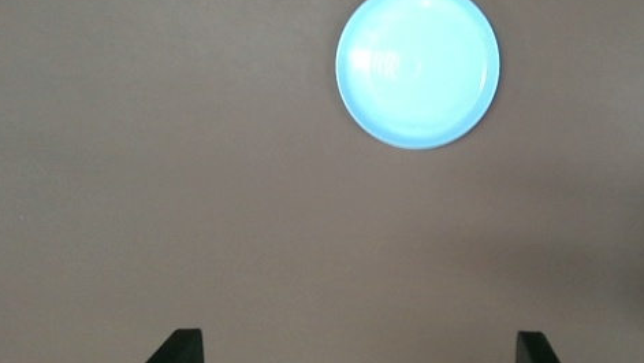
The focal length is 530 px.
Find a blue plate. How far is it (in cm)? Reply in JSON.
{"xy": [417, 51], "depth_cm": 61.1}
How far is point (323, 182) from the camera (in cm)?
64.0
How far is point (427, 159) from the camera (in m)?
0.629
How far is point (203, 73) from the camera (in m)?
0.637
